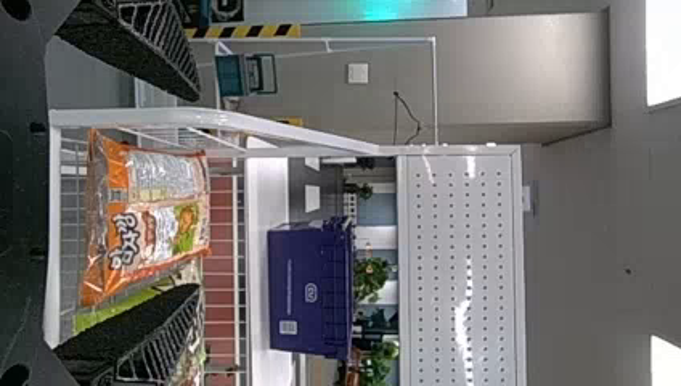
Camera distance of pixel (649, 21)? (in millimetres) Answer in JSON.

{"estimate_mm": 1804}

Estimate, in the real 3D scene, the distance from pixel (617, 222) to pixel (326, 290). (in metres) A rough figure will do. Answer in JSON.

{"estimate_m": 1.81}

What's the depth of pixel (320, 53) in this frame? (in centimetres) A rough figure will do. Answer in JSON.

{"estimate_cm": 223}

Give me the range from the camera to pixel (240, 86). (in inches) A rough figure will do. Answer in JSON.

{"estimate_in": 67}

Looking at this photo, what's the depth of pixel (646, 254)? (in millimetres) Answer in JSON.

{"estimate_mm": 1817}

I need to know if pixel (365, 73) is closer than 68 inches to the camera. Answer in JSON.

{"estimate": false}

